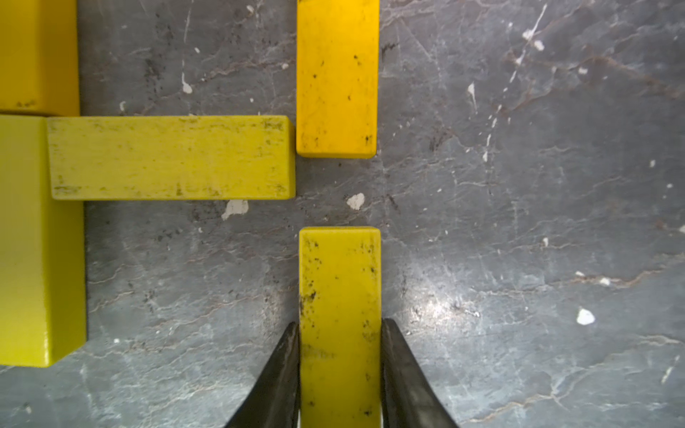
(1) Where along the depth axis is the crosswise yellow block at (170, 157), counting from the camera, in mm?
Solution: 87 mm
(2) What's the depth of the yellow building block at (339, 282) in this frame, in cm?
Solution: 8.3 cm
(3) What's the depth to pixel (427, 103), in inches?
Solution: 3.9 in
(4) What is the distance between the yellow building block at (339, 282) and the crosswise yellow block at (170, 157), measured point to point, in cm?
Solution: 7.5 cm
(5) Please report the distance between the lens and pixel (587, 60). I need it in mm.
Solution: 100 mm
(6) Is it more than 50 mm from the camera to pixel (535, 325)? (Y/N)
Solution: Y
